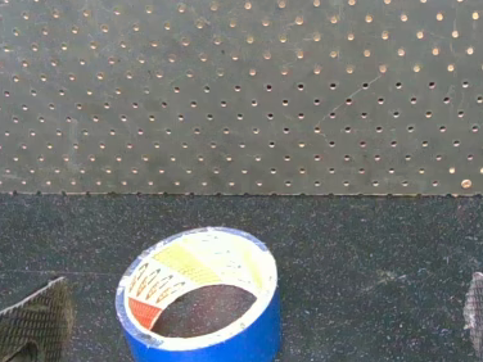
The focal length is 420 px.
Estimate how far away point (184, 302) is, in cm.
29.1
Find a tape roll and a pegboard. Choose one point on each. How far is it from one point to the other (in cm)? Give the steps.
Tape roll: pixel (216, 281), depth ≈ 30.0 cm
Pegboard: pixel (384, 54), depth ≈ 31.8 cm
Gap across the image ≈ 20.8 cm
Depth gap = 31.8 − 30.0 = 1.8 cm
Total distance = √(gap across the image² + depth gap²) = √(20.8² + 1.8²) = 20.9 cm
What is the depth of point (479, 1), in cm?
29.4
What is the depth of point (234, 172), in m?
0.381
